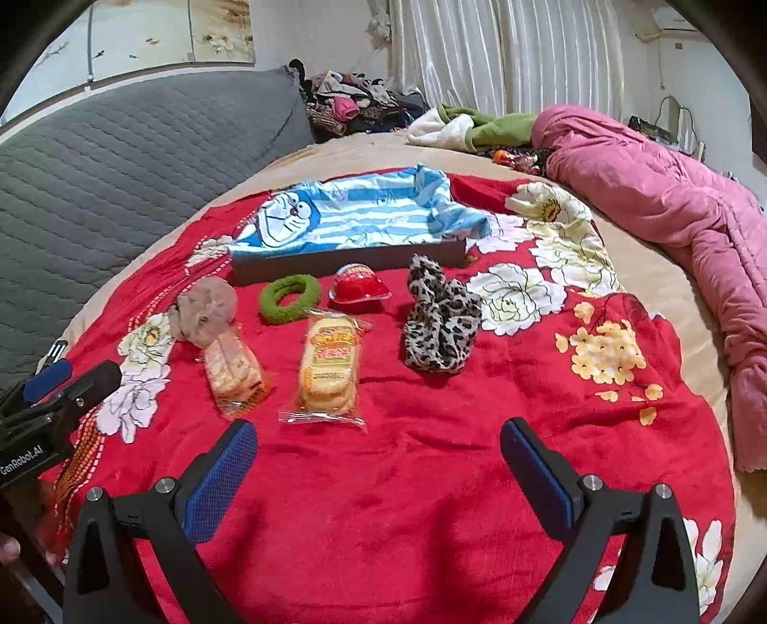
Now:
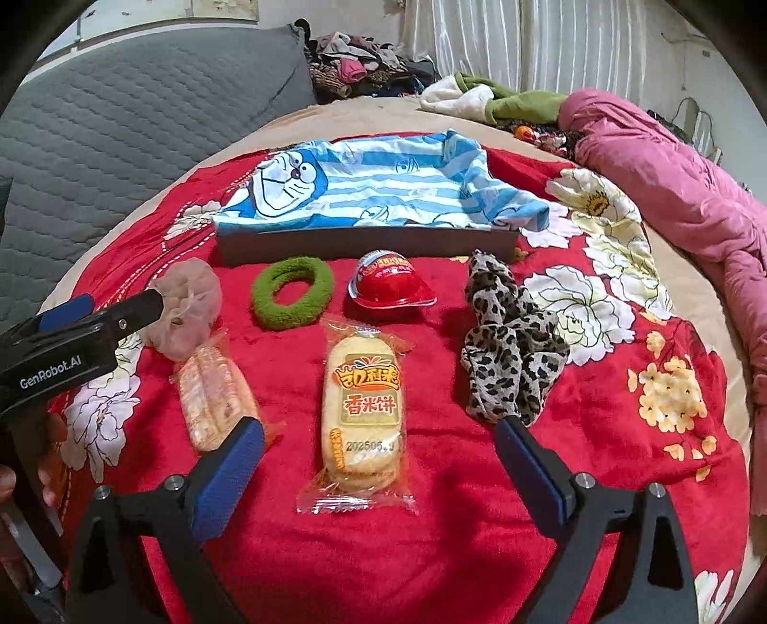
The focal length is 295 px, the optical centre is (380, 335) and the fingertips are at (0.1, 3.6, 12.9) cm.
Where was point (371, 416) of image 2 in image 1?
[332, 359]
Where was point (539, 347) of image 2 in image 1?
[456, 313]
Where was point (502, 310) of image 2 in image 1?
[430, 292]
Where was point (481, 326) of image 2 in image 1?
[416, 305]
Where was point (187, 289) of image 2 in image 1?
[210, 297]
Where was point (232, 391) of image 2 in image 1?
[243, 354]
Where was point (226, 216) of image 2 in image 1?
[238, 246]
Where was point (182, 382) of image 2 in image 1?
[207, 356]
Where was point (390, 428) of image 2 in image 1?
[344, 366]
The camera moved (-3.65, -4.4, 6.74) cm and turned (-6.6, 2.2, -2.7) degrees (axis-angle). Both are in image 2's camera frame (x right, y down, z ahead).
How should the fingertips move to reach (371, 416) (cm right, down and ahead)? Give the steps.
In image 1: (332, 359)
Lens distortion: small
Without the rotation = (332, 359) rotated by (6.6, -2.2, 2.7) degrees = (320, 322)
Shift in y = 322 - 416 = -94 px
Pixels from centre = 322 - 335 = -13 px
Depth = (focal length * move down - pixels from centre * move ahead) / shift = (295 * (-4.4) - (-13) * 6.74) / (-94) = (-1298 - (-87.62)) / (-94) = -1210.38 / (-94) = 12.9 cm
Right of the camera = (x - centre x) * depth / focal length = (371 - 380) * 12.9 / 295 = -0.4 cm
Down from the camera = (y - centre y) * depth / focal length = (416 - 335) * 12.9 / 295 = 3.5 cm
From the fingertips = (right, down, depth) - fingertips = (-0.4, 3.5, 12.9) - (0.1, 3.6, 12.9) = (-0.5, -0.1, 0.0) cm
Would closing now pinch that exact spot? yes
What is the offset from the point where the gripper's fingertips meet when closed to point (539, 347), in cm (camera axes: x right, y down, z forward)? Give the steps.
In image 1: (456, 313)
Lens distortion: too large to triangulate
Depth ≈ 14.2 cm
Right of the camera ≈ 8.5 cm
Down from the camera ≈ 0.6 cm
From the fingertips = (right, down, depth) - fingertips = (8.5, 0.6, 14.2) - (0.1, 3.6, 12.9) = (8.4, -3.0, 1.3) cm
Would closing now pinch that exact spot? no
